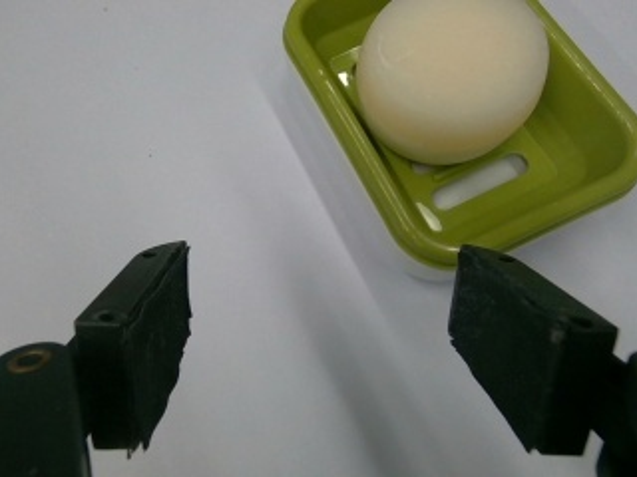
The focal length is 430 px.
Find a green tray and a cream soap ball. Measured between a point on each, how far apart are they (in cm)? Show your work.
Green tray: at (578, 144), depth ≈ 16.8 cm
Cream soap ball: at (452, 60), depth ≈ 14.7 cm
Difference in the image plane ≈ 6.2 cm
Depth difference = 16.8 − 14.7 = 2.1 cm
Distance = √(difference in the image plane² + depth difference²) = √(6.2² + 2.1²) = 6.5 cm
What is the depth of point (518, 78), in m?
0.15
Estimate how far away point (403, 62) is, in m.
0.15
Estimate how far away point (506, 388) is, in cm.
7.9
